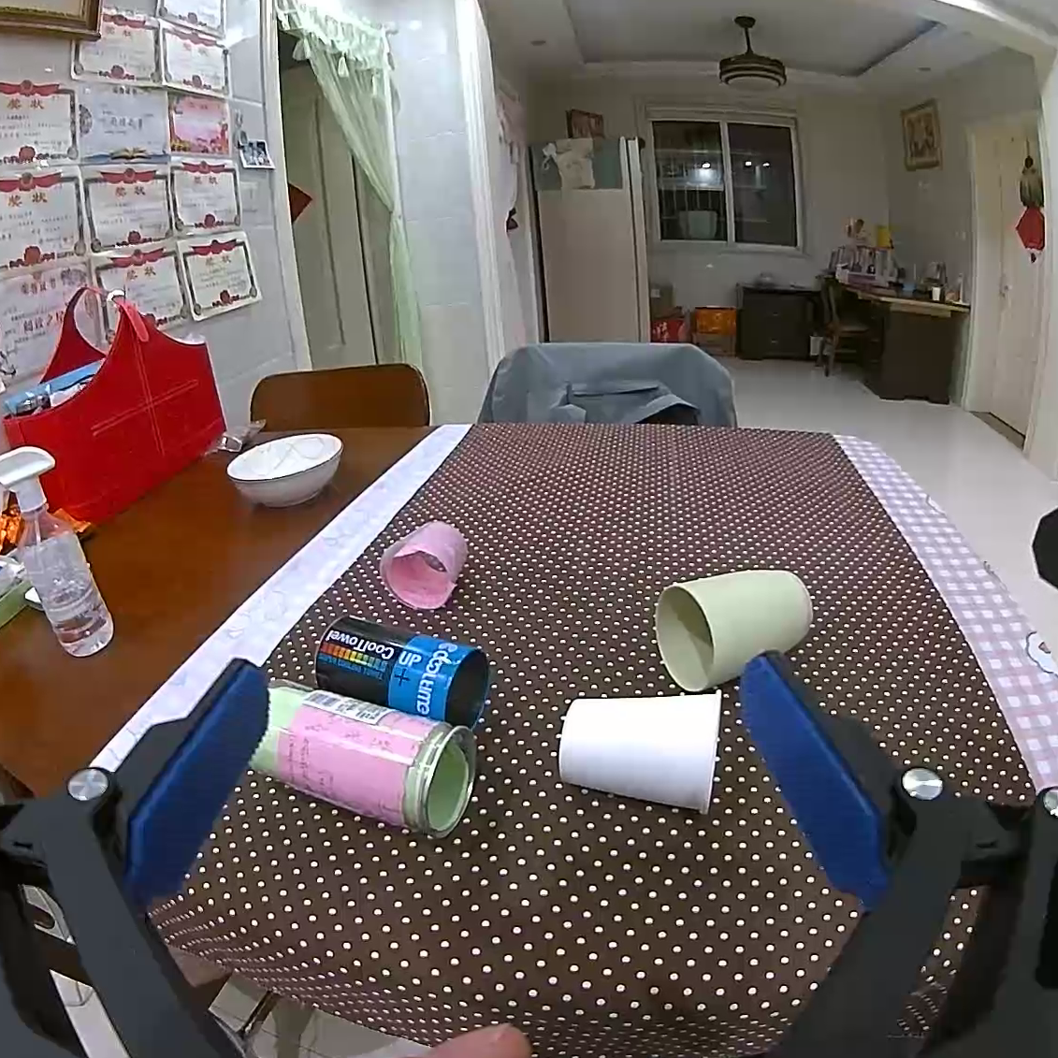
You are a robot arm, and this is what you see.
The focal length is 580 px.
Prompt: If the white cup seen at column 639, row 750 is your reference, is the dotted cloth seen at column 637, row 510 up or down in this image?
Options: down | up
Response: up

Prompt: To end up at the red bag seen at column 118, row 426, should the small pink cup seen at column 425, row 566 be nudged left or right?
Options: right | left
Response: left

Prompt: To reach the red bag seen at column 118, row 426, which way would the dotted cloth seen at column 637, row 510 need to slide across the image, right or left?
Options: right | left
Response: left

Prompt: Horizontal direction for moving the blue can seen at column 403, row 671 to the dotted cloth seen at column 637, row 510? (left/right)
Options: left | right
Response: right

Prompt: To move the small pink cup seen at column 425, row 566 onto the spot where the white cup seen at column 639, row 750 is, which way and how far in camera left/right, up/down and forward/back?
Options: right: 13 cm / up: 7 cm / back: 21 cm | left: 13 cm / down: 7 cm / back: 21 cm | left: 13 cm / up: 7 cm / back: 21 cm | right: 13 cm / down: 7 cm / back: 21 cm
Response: right: 13 cm / down: 7 cm / back: 21 cm

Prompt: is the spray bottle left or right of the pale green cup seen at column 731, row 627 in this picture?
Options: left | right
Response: left

